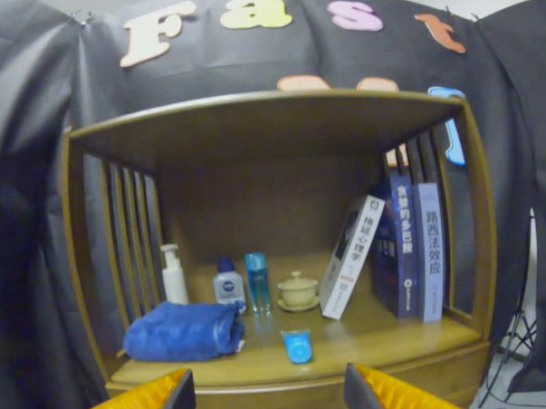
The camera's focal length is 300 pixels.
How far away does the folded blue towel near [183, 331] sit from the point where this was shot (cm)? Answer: It's 35.5 cm away.
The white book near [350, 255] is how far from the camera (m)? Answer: 0.492 m.
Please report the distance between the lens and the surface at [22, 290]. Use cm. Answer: 52.2 cm, roughly.
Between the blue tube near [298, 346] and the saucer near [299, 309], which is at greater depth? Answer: It's the saucer.
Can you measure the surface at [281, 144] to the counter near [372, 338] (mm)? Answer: Somewhere around 419 mm.
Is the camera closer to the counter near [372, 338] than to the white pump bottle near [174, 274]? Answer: Yes.
